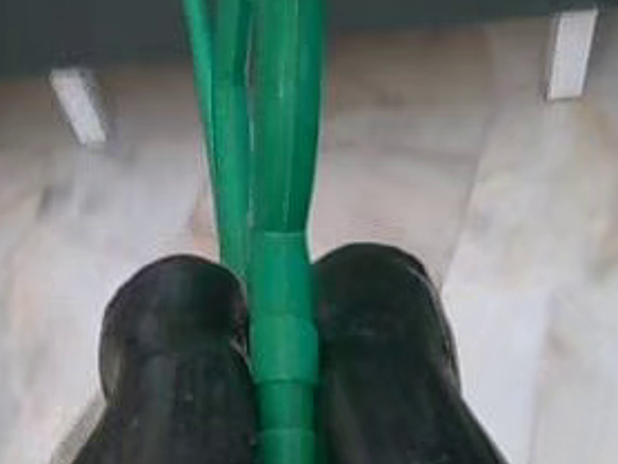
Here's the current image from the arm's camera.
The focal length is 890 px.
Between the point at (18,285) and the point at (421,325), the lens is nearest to the point at (421,325).
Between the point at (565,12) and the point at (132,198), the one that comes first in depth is the point at (565,12).
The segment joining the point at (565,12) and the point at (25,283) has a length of 650mm.
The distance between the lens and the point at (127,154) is 1140mm.
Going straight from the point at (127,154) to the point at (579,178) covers 542mm.
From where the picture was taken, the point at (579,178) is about 1024mm away.
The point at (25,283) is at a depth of 1028mm.
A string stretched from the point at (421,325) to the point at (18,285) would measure 1008mm.
